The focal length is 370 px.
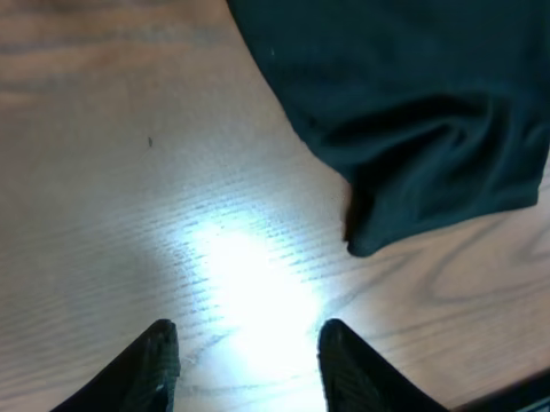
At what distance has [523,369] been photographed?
38.9 centimetres

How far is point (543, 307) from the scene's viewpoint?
1.194 ft

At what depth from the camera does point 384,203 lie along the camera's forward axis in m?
0.258

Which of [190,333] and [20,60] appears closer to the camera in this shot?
[20,60]

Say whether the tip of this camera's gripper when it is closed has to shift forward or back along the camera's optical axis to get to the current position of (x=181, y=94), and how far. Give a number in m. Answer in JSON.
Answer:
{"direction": "forward", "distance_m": 0.109}

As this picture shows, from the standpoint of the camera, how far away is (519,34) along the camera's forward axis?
0.841 feet

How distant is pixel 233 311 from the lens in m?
0.263

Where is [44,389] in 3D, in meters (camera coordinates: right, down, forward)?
(-0.156, 0.124, 0.239)

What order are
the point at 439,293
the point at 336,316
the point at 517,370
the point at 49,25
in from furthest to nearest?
the point at 517,370, the point at 439,293, the point at 336,316, the point at 49,25

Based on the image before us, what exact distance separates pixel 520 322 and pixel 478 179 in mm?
174

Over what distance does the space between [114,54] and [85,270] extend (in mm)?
128

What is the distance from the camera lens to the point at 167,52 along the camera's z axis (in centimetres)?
19.5

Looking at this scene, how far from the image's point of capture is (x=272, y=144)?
0.754 ft

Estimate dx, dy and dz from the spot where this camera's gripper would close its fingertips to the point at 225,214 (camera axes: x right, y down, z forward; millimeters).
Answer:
(-25, -28, 141)

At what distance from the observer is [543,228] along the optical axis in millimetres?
326

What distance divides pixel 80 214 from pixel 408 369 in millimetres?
300

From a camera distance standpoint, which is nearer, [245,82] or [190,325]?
[245,82]

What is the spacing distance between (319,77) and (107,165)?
134 millimetres

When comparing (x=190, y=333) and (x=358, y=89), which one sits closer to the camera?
(x=358, y=89)

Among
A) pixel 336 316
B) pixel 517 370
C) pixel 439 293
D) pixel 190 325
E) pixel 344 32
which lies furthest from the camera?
pixel 517 370

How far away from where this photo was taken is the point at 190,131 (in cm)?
21.3

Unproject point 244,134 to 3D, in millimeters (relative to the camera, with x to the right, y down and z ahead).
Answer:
(-19, -43, 223)

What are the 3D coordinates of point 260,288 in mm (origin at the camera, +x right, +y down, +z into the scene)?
(-11, 59, 263)

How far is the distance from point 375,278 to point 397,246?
1.16 inches

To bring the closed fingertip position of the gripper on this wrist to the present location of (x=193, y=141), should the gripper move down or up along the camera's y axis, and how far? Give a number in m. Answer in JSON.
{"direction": "up", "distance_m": 0.072}

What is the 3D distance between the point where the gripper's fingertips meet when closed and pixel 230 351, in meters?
0.196

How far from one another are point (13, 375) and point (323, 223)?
0.229 m
